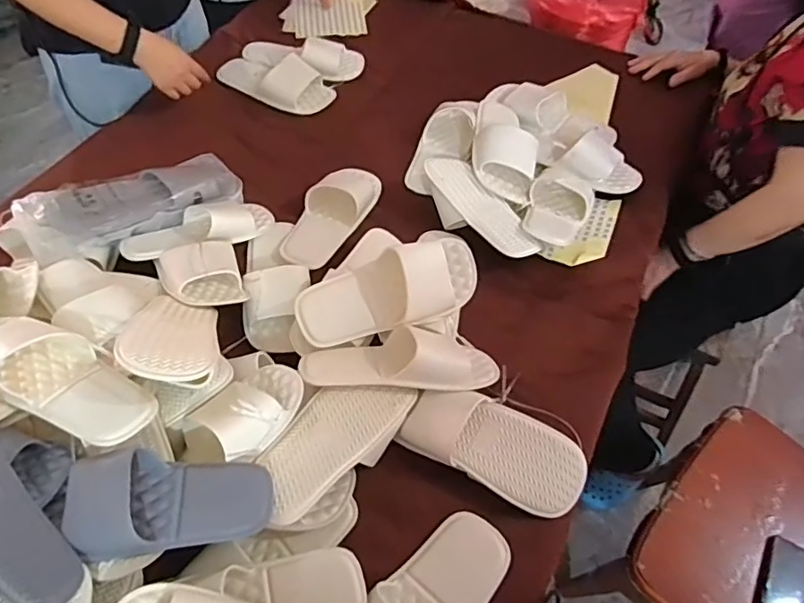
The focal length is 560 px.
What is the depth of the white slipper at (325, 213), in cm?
89.0
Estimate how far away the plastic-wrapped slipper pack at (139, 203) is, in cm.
87.9
